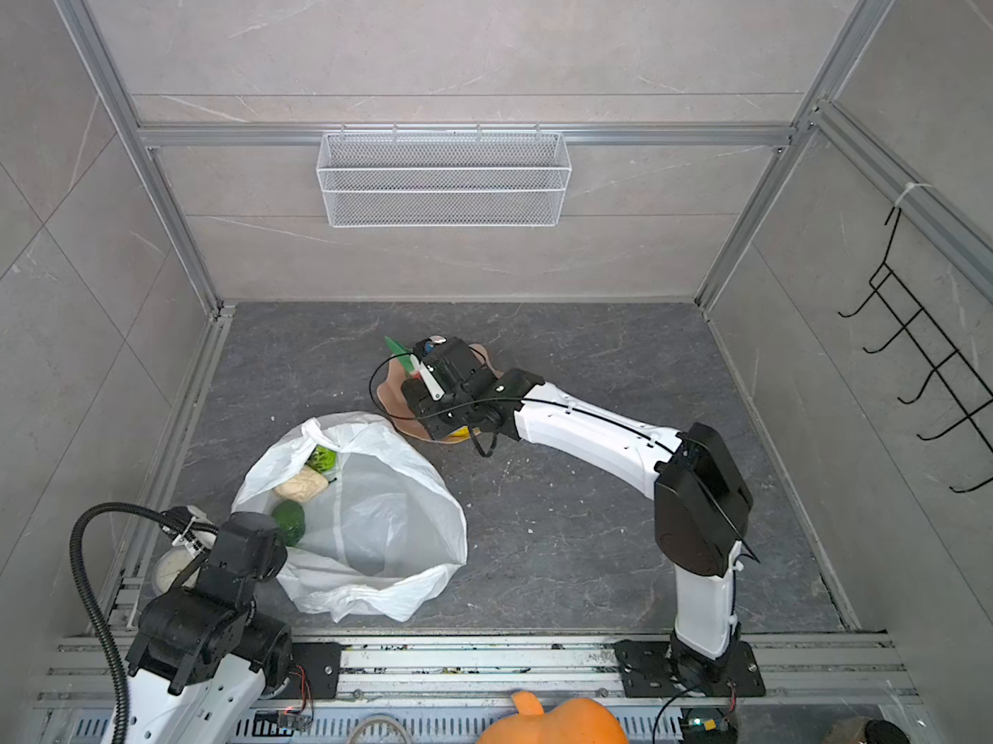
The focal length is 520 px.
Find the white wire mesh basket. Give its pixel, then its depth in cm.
(456, 186), 89.8 cm
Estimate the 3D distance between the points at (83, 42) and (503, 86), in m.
0.665
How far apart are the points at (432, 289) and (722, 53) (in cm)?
70.8
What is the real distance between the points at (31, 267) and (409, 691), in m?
0.805
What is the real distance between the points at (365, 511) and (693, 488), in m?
0.571
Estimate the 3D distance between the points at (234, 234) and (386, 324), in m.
0.382
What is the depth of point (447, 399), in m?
0.753
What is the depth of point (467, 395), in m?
0.675
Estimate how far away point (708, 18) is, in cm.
80.4
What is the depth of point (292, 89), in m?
0.883
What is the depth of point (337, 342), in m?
1.163
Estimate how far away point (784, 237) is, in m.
0.995
